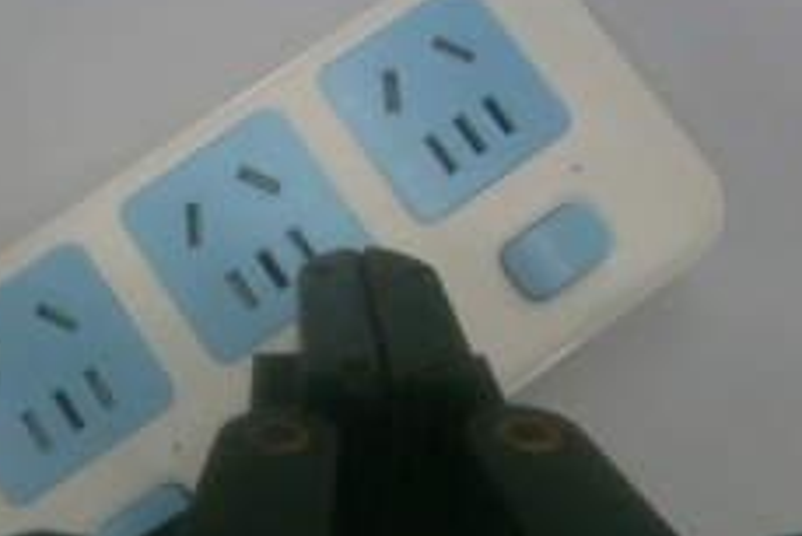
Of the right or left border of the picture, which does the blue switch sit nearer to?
right
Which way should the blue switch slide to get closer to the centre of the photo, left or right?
left
